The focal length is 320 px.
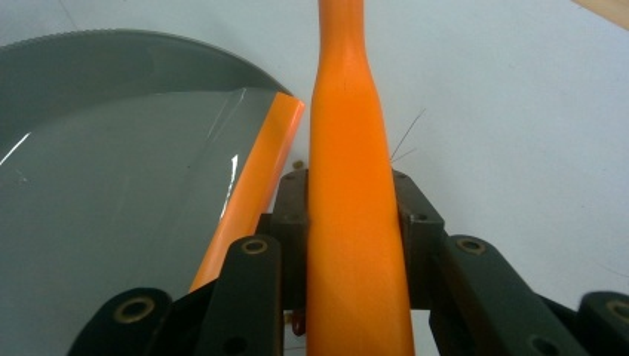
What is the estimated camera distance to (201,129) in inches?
6.93

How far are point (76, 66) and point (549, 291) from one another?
0.249 meters

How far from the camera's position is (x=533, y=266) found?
0.143m

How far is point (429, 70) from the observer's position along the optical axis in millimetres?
200

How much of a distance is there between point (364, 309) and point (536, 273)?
0.115 meters

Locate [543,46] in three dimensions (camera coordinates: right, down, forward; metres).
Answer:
(0.152, -0.087, 0.212)

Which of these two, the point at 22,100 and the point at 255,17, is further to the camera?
the point at 255,17

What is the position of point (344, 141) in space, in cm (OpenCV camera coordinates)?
(0.9, -1.0, 9.3)

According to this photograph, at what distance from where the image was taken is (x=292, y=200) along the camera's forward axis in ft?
0.289

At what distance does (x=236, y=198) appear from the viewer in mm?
150

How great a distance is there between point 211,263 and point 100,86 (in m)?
0.119

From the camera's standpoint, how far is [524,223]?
15.3 cm

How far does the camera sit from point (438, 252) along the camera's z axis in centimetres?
7.4

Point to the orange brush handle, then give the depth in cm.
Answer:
[349, 149], 9.2 cm

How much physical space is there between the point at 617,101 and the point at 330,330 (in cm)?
22.7

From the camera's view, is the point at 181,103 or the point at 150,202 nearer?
the point at 150,202

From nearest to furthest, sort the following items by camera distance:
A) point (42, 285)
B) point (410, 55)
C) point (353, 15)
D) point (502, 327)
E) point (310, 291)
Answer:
point (502, 327)
point (310, 291)
point (353, 15)
point (42, 285)
point (410, 55)

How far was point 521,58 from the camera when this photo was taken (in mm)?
207
